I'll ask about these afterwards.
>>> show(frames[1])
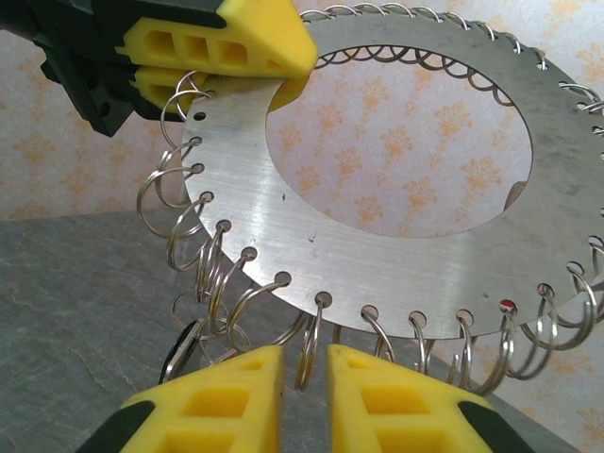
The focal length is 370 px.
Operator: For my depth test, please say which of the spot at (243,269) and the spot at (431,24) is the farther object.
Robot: The spot at (431,24).
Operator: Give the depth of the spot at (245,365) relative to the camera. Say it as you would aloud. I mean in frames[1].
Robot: Eight centimetres.
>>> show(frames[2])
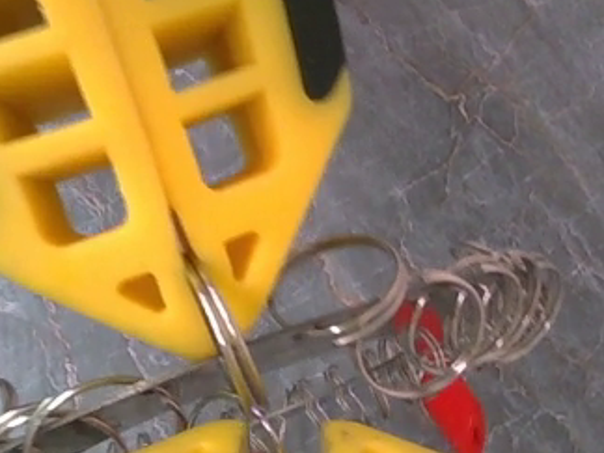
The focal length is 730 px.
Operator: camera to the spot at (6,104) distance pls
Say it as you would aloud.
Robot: Eight centimetres.
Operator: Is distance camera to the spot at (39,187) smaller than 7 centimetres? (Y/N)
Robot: N.
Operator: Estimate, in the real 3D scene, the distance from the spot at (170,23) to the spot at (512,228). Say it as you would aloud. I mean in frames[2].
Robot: Twenty-four centimetres.
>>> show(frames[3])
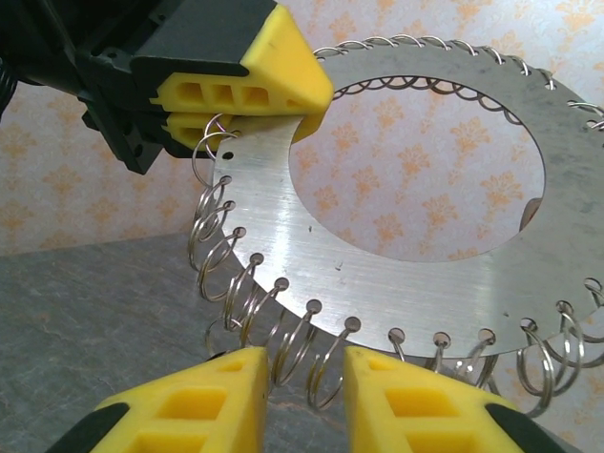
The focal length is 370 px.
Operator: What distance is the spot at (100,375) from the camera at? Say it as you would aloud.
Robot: Forty centimetres.
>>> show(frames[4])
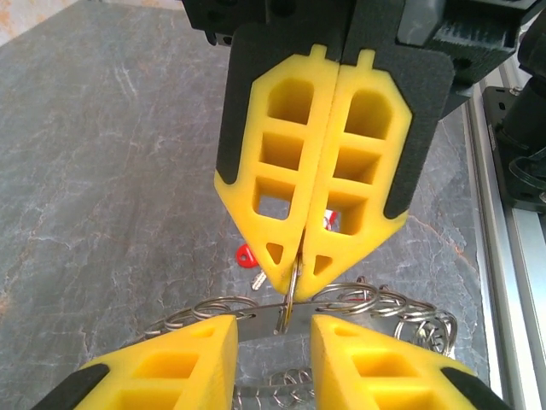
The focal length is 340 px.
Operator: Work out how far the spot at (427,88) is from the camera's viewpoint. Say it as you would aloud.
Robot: Eight centimetres.
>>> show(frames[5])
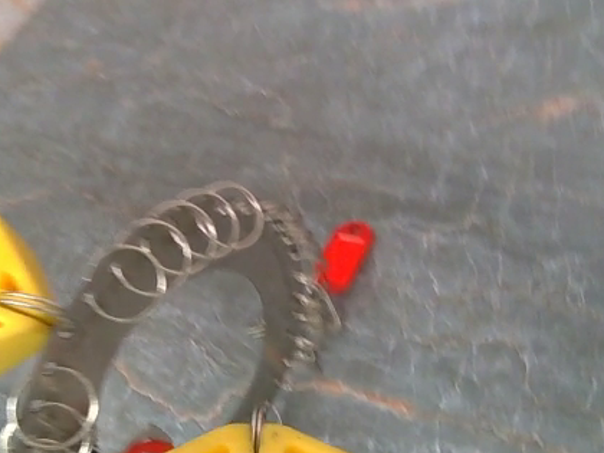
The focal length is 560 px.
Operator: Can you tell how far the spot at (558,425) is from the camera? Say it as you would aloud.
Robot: Twenty-three centimetres.
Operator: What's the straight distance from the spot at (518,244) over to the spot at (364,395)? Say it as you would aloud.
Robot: Ten centimetres.
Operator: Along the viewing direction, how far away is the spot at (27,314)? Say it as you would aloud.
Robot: Fifteen centimetres.
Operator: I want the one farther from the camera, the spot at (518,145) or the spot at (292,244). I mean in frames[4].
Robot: The spot at (518,145).
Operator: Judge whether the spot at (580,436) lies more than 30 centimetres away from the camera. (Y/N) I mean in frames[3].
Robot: Y.
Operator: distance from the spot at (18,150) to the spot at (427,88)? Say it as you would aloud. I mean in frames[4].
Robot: Forty-four centimetres.
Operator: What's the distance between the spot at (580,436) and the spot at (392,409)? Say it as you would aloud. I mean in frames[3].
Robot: Sixty-three centimetres.
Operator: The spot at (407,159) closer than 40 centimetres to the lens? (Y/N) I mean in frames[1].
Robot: N.
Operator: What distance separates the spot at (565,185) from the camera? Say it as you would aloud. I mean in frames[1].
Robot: Eleven centimetres.
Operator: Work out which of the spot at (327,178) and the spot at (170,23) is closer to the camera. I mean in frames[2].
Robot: The spot at (170,23).
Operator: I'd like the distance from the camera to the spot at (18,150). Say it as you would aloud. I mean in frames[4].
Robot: Thirty-eight centimetres.
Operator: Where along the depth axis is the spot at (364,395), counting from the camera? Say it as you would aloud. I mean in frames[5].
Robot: Twenty-six centimetres.
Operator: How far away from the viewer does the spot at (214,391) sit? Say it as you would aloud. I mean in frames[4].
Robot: Six centimetres.
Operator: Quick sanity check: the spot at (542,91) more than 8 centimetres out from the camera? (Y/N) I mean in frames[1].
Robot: Y.
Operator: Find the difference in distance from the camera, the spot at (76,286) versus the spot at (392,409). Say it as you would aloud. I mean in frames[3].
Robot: Forty-seven centimetres.
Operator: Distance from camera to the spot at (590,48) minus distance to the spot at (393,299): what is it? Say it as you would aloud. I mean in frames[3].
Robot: Thirty-seven centimetres.
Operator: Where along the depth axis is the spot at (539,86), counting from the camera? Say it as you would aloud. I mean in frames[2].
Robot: Thirty-two centimetres.
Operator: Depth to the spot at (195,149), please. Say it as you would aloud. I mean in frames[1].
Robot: Twelve centimetres.
